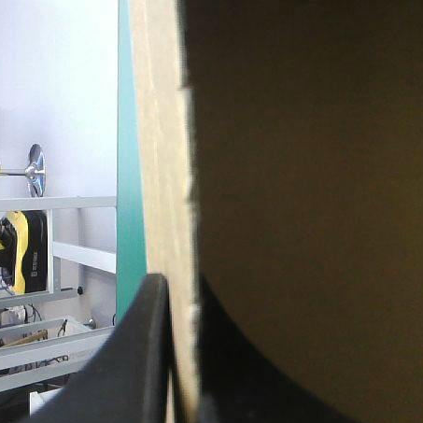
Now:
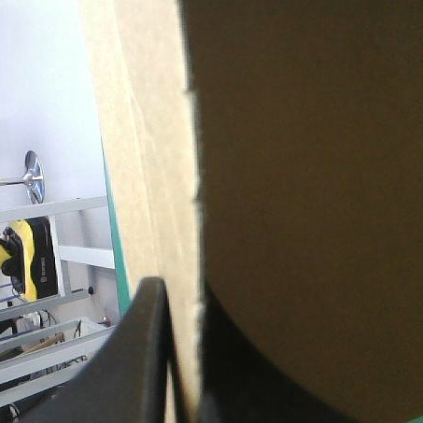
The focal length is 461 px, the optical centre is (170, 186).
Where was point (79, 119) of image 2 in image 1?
[89, 117]
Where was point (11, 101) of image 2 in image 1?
[23, 92]
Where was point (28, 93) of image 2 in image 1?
[40, 87]
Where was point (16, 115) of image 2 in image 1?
[26, 107]
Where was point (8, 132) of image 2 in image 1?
[16, 123]
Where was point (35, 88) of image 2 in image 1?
[49, 82]
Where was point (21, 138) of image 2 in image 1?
[27, 131]
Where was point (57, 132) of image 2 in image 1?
[65, 128]
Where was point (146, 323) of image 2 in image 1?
on the gripper
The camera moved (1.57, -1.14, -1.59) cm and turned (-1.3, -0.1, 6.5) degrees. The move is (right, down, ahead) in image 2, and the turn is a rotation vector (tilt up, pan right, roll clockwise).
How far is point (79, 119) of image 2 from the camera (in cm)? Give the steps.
Same point in image 1: (89, 117)
Lens distortion: small
Without the rotation = (89, 117) rotated by (1.3, 0.1, -6.5) degrees = (82, 116)
Shift in x = 82 − 79 = 3 px, too small to triangulate
Depth ≈ 244.3 cm
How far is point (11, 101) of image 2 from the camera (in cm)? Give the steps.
Same point in image 1: (23, 92)
Lens distortion: small
Without the rotation = (23, 92) rotated by (1.3, 0.1, -6.5) degrees = (13, 98)
Shift in y = 98 − 101 = -3 px, too small to triangulate
Depth ≈ 320.3 cm
